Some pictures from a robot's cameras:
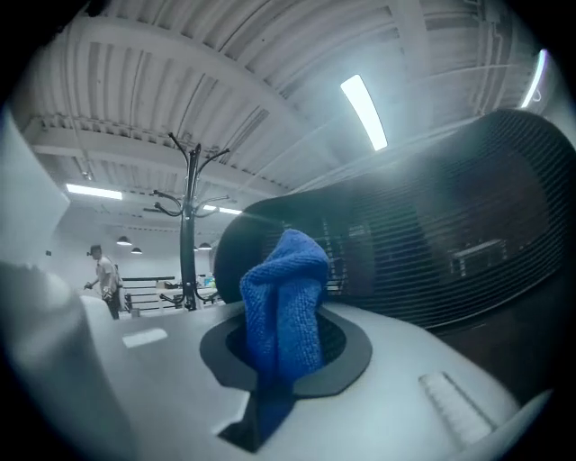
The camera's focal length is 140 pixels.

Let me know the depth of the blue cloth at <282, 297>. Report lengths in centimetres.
8 centimeters or so.

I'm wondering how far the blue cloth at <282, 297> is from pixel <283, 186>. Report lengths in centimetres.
The distance is about 356 centimeters.

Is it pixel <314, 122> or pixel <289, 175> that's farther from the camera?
Pixel <289, 175> is farther.

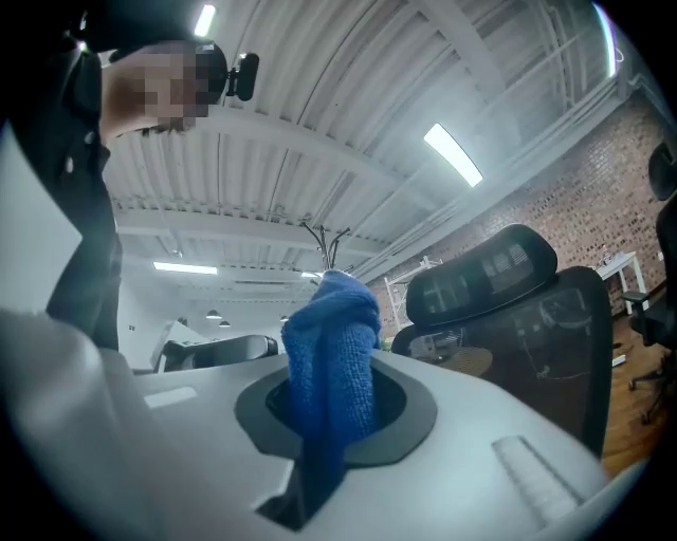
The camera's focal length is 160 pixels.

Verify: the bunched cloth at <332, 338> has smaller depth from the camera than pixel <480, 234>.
yes

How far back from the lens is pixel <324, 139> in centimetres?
It's about 137 centimeters away.

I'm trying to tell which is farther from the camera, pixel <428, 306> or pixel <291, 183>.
Pixel <291, 183> is further away.

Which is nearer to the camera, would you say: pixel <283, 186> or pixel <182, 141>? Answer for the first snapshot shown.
The closer one is pixel <182, 141>.

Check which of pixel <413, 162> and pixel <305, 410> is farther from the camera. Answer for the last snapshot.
I'd go with pixel <413, 162>.

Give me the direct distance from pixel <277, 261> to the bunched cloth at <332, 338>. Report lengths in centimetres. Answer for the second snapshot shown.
roughly 411 centimeters

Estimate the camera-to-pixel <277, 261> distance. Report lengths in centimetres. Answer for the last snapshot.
Maybe 386 centimeters.

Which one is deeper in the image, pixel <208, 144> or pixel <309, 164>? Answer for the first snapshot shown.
The farther one is pixel <309, 164>.

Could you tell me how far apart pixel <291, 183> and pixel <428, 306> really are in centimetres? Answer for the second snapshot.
I get 217 centimeters.

